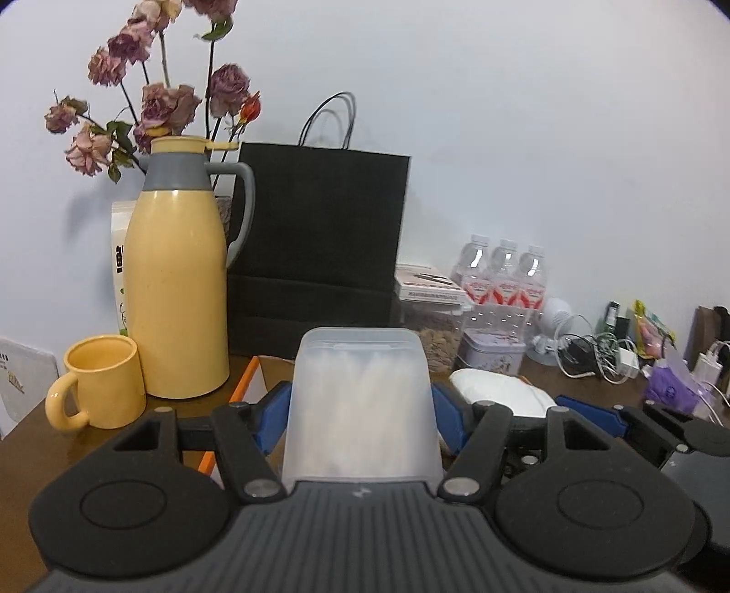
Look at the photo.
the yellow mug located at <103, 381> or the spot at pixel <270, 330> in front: The yellow mug located at <103, 381>
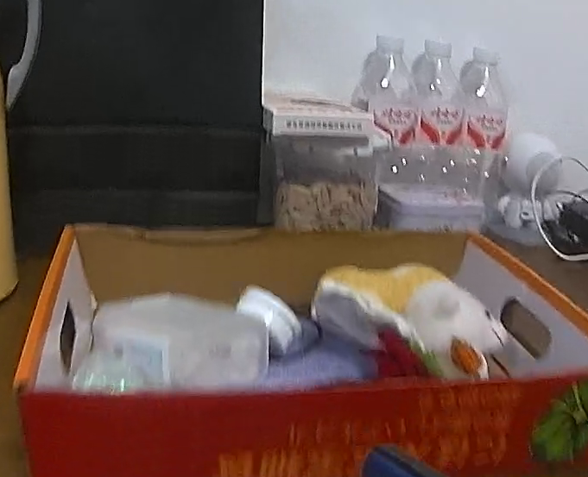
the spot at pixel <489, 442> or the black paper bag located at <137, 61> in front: The spot at pixel <489, 442>
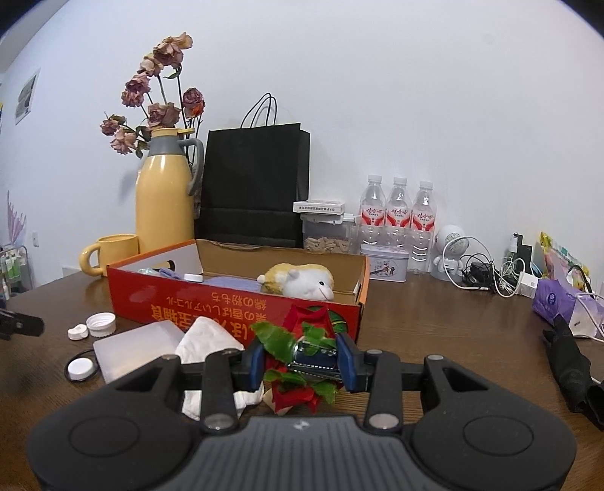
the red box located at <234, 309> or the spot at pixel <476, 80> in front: The red box located at <234, 309>
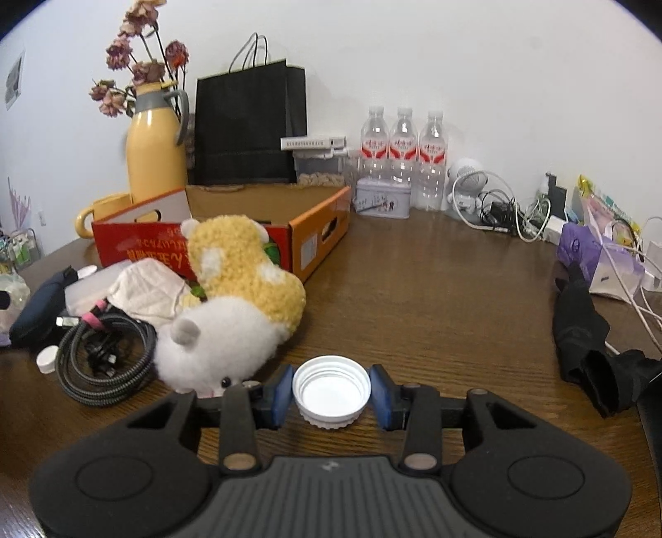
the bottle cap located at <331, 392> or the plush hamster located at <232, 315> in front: The bottle cap
